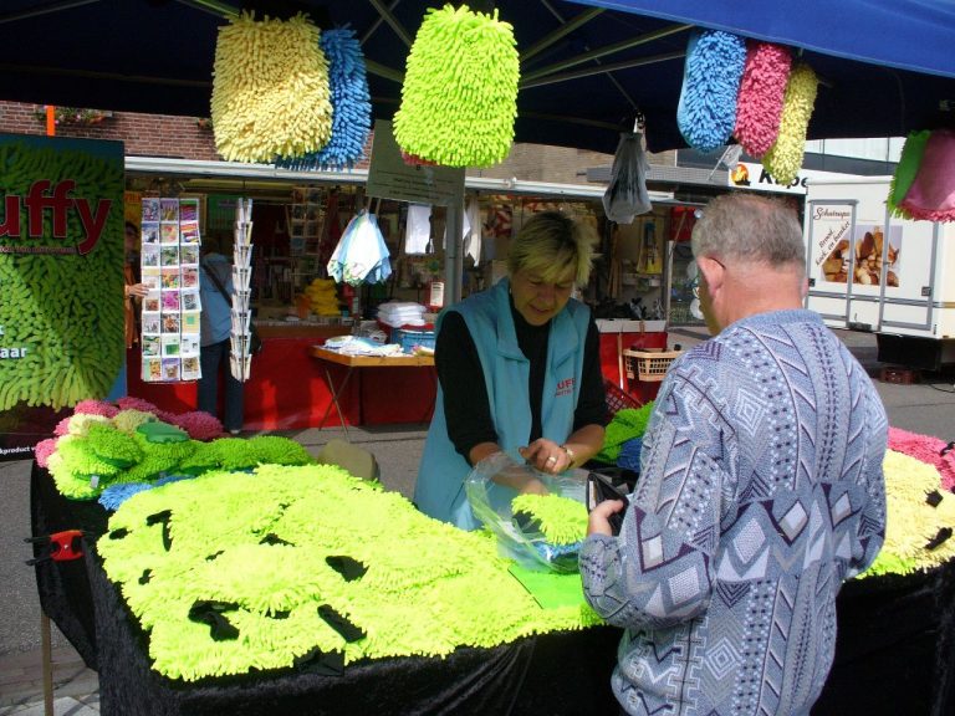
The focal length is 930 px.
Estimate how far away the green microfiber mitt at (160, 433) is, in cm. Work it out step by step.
Edge pixels: (136, 429), (188, 435)
Real size ≈ 15.9 cm
Size in pixels = √((188 − 136)² + (435 − 429)²) = 52 px
Distance = focal length × real size / size in pixels = 930 × 15.9 / 52 = 284.4 cm
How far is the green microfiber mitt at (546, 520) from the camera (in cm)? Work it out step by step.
Edge pixels: (514, 516), (588, 516)
Real size ≈ 16.2 cm
Size in pixels = 588 − 514 = 74 px
Distance = focal length × real size / size in pixels = 930 × 16.2 / 74 = 203.6 cm
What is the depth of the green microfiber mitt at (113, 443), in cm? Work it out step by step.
Edge pixels: (85, 435), (141, 457)
Real size ≈ 16.7 cm
Size in pixels = √((141 − 85)² + (457 − 435)²) = 60 px
Distance = focal length × real size / size in pixels = 930 × 16.7 / 60 = 258.9 cm
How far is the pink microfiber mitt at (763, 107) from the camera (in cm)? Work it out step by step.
Edge pixels: (771, 43), (749, 155)
Real size ≈ 25.1 cm
Size in pixels = √((771 − 749)² + (155 − 43)²) = 114 px
Distance = focal length × real size / size in pixels = 930 × 25.1 / 114 = 204.8 cm
